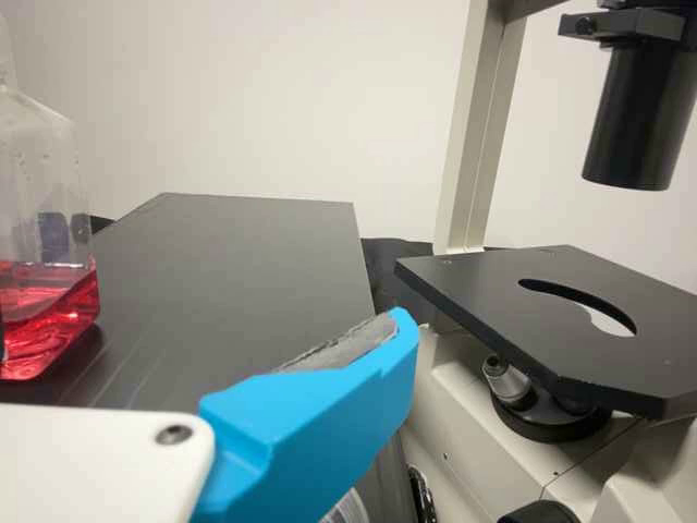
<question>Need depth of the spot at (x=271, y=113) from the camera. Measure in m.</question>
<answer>Close to 0.968 m.</answer>
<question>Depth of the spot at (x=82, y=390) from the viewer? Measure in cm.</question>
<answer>About 22.7 cm from the camera.</answer>
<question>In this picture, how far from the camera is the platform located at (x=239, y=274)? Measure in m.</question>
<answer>The platform located at (x=239, y=274) sits about 0.370 m away.</answer>
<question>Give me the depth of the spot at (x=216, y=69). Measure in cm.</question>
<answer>It's about 93.8 cm away.</answer>
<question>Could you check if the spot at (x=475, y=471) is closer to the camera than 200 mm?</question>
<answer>No.</answer>
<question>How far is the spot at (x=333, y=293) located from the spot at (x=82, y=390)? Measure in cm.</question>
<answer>Best guess: 17.0 cm.</answer>
